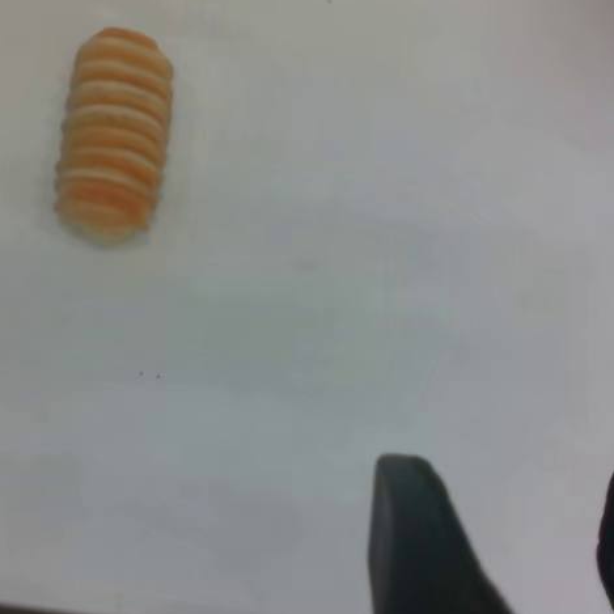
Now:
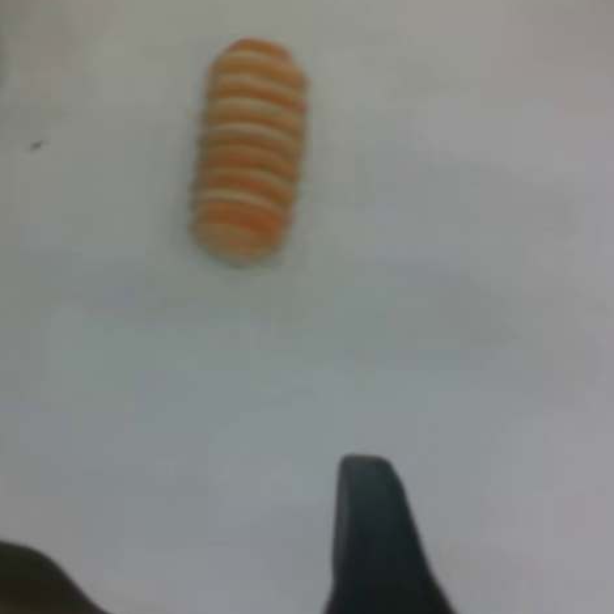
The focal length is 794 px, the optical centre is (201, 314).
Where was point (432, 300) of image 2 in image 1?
[294, 277]
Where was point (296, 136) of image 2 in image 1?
[162, 121]
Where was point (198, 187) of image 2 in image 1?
[63, 167]
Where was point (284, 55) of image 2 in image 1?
[149, 45]
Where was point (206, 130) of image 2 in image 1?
[72, 112]
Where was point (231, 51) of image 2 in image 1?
[96, 39]
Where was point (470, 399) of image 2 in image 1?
[330, 368]
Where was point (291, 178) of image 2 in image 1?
[157, 161]
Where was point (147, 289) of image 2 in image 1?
[13, 271]
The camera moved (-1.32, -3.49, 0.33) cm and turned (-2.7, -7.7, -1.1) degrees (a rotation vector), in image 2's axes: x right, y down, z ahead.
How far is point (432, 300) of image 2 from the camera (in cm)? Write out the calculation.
Match in image 1: (294, 277)
Lens distortion: small
Corrected for the turn = (294, 277) rotated by (2.7, 7.7, 1.1) degrees = (406, 241)
Shift in y = 241 - 300 = -59 px
Pixels from centre = 241 - 314 = -73 px
Depth = (focal length · move down - pixels from centre · move ahead) / shift = (794 · (-3.49) - (-73) · 0.33) / (-59) = (-2771.06 - (-24.09)) / (-59) = -2746.97 / (-59) = 46.6 cm
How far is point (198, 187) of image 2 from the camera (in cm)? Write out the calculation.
Match in image 1: (63, 167)
Lens distortion: small
Corrected for the turn = (63, 167) rotated by (2.7, 7.7, 1.1) degrees = (173, 129)
Shift in y = 129 - 187 = -58 px
Pixels from centre = 129 - 314 = -185 px
Depth = (focal length · move down - pixels from centre · move ahead) / shift = (794 · (-3.49) - (-185) · 0.33) / (-58) = (-2771.06 - (-61.05)) / (-58) = -2710.01 / (-58) = 46.7 cm
